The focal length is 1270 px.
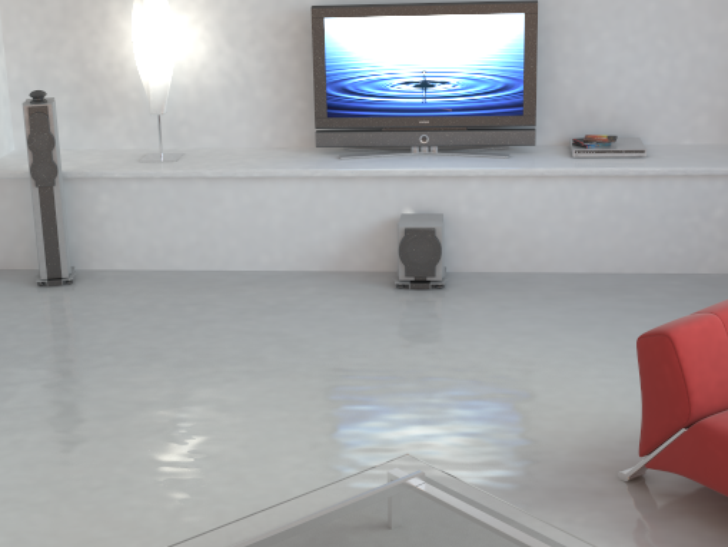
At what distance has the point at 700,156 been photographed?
7.63 meters

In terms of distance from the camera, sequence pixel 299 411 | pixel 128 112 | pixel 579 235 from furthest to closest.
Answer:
pixel 128 112
pixel 579 235
pixel 299 411

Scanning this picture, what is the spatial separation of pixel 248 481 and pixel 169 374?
50.0 inches

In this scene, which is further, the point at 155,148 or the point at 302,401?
the point at 155,148

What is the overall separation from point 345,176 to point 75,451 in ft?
9.12

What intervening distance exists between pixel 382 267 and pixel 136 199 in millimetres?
1574

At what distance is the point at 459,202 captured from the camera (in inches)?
299

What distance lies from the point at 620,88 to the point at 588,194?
825 mm

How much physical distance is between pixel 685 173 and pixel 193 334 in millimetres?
2962

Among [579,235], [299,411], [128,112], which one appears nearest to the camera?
[299,411]

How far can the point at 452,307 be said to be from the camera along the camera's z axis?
712 cm

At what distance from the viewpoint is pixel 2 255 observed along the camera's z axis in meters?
7.97

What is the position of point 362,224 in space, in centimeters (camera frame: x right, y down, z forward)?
(-1, -30, 770)

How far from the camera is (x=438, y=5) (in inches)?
300

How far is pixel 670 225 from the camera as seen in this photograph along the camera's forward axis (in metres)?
7.54

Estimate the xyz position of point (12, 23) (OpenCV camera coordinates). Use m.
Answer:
(-2.29, -1.62, 8.12)

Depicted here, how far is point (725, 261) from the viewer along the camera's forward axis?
24.8ft

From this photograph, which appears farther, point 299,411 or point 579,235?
point 579,235

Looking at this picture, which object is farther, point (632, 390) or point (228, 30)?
point (228, 30)

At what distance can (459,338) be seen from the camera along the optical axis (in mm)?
6645

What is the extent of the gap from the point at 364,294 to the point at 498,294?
0.77 metres

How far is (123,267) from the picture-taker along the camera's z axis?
7.92 metres

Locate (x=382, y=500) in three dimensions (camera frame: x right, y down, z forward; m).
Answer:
(0.06, 0.77, 4.35)
